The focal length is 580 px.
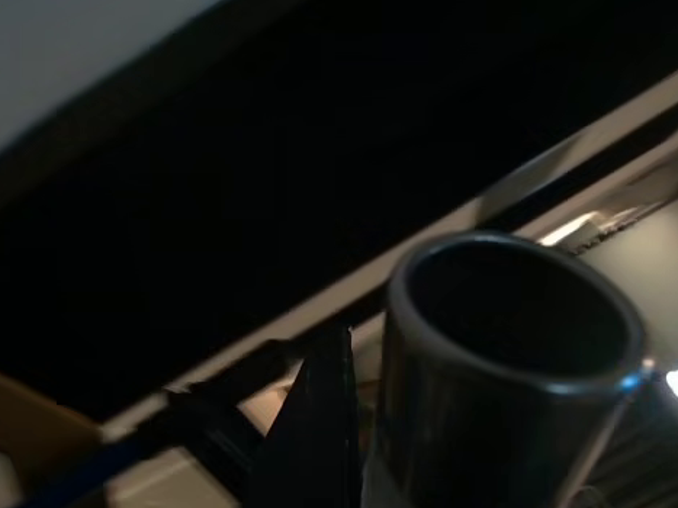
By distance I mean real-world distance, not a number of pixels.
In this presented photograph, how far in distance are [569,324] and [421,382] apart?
24mm

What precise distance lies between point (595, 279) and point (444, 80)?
2.832 feet

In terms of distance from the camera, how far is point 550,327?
7.6 cm

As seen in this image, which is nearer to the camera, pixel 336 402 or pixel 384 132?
pixel 336 402

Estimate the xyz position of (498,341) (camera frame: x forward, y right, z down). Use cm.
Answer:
(7.9, 2.2, 1.2)

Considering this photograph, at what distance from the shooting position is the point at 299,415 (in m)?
0.09

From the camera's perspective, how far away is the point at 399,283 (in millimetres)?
70

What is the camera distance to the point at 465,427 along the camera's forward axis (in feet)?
0.21

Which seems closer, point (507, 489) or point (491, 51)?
point (507, 489)

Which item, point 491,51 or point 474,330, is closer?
point 474,330

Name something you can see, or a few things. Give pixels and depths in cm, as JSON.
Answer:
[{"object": "broom handle", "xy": [510, 378], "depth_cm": 6.1}]

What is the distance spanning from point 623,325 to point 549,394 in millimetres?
16

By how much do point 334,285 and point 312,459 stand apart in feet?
3.07

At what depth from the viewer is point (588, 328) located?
7.3 centimetres

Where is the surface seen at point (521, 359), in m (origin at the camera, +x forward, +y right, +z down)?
(0.078, 0.025, 0.014)

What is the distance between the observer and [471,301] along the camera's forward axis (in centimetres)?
7.8

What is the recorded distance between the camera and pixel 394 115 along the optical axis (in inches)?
35.19

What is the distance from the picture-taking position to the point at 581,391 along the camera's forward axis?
0.06 metres
